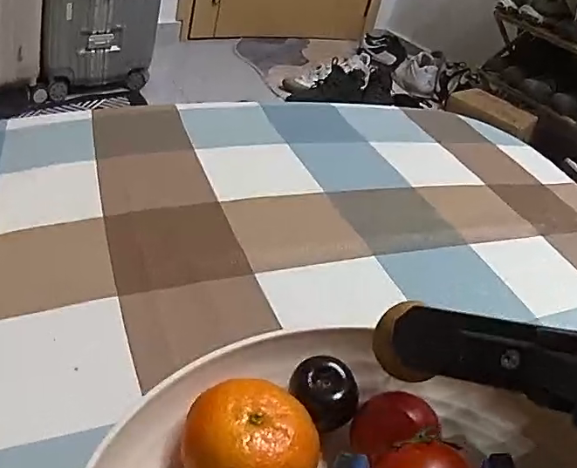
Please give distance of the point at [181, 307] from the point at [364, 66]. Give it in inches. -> 82.3 inches.
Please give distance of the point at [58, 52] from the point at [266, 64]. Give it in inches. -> 39.3 inches.
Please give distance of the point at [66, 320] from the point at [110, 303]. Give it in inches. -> 0.9 inches.
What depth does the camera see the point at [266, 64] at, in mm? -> 2240 millimetres.
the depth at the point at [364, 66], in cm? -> 217.5 centimetres.
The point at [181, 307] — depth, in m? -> 0.249 metres.
